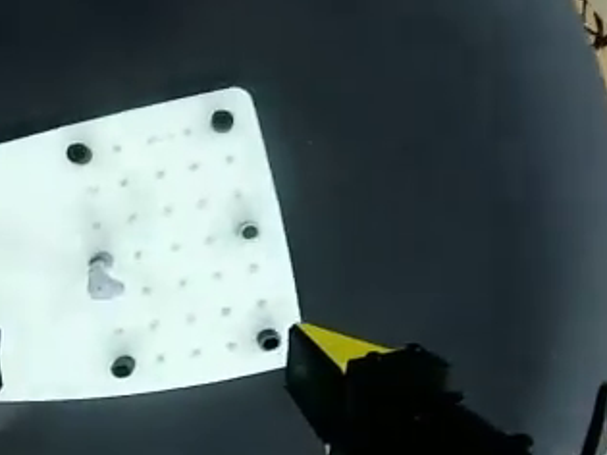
### The point at (505, 228) or the point at (328, 245): which one is farther away from the camera?
the point at (505, 228)

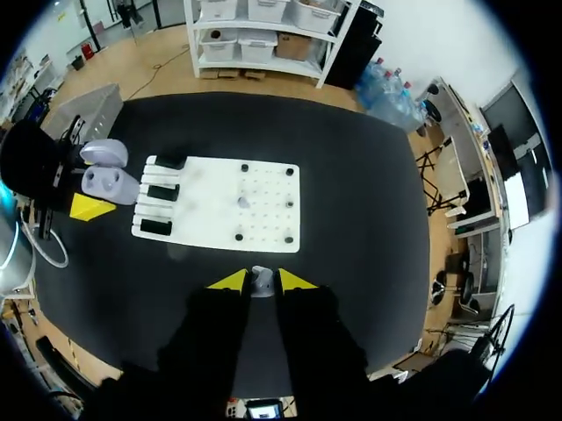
### The point at (195, 130) or the point at (379, 128): which one is farther away from the camera?
the point at (379, 128)

